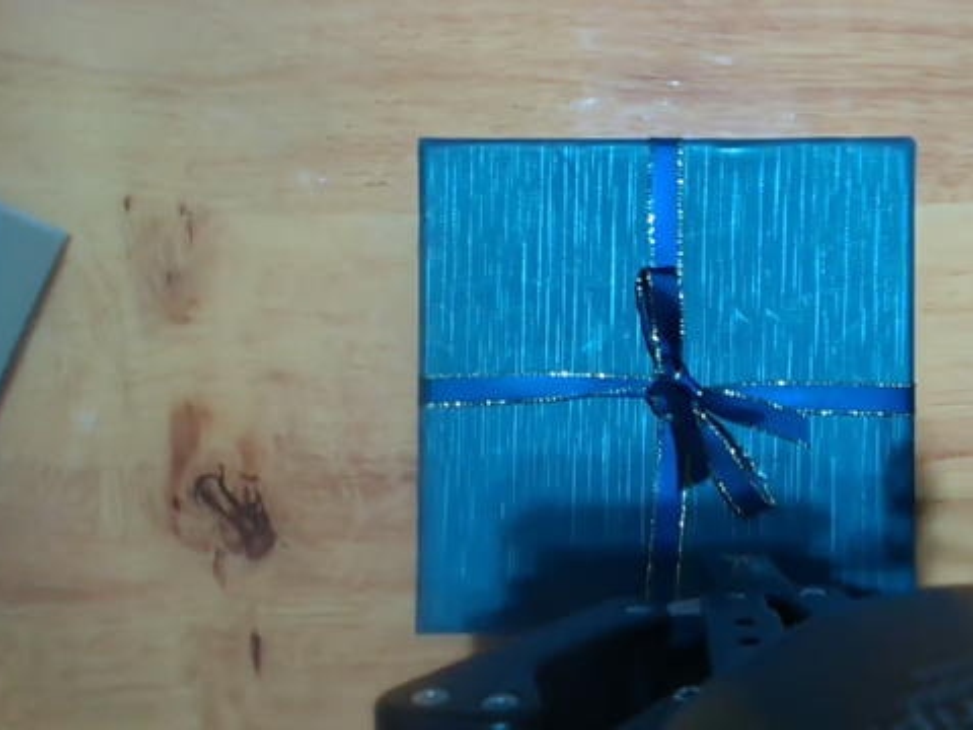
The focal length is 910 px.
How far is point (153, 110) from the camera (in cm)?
31.4
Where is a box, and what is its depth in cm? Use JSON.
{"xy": [753, 232], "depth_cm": 27.7}
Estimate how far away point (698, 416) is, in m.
0.28
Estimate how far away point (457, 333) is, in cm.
27.8
